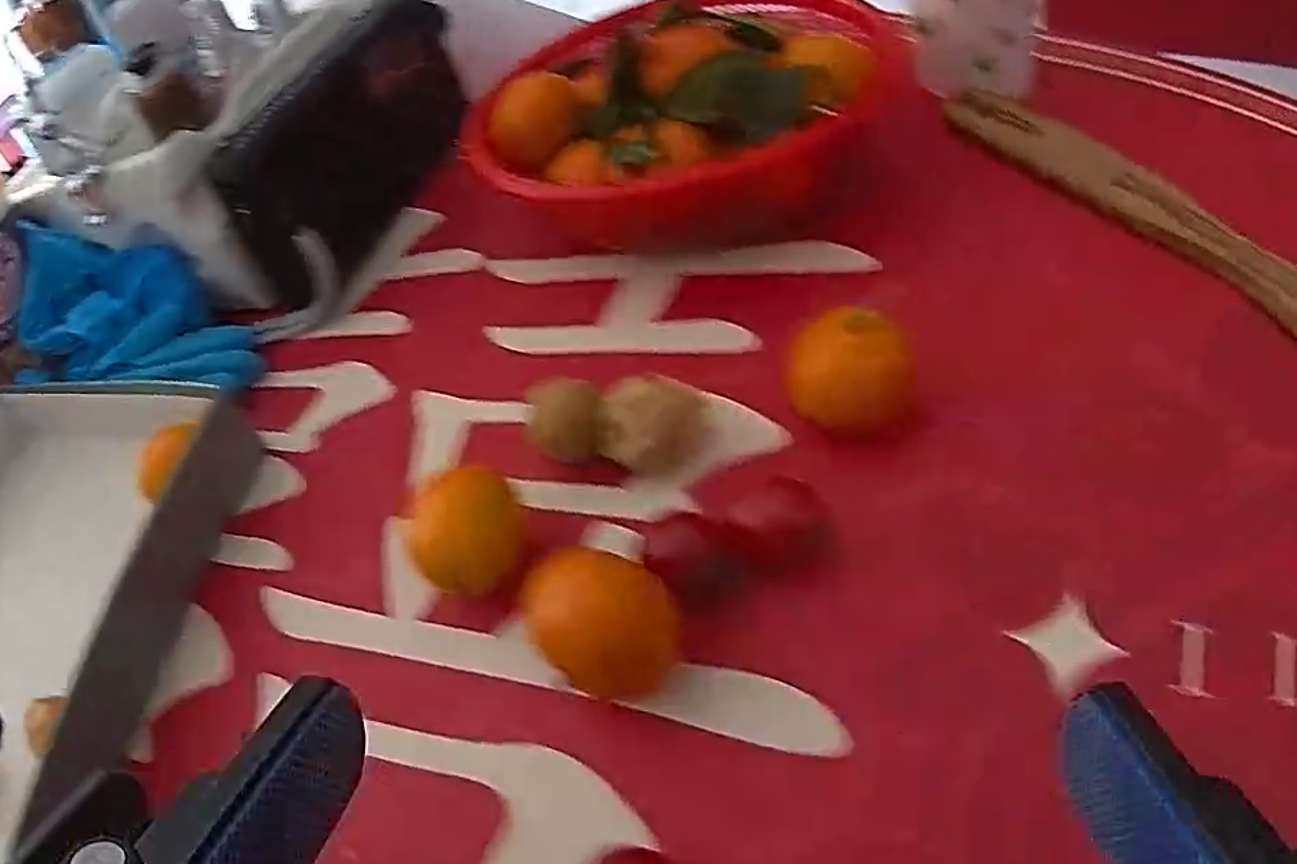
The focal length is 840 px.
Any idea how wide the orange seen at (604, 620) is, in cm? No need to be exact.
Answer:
4 cm
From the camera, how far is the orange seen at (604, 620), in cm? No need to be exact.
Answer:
18 cm
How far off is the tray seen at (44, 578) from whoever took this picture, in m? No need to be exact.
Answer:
0.28 m
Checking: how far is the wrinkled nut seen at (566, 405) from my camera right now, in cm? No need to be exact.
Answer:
24 cm
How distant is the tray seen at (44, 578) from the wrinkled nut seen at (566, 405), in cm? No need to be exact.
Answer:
26 cm
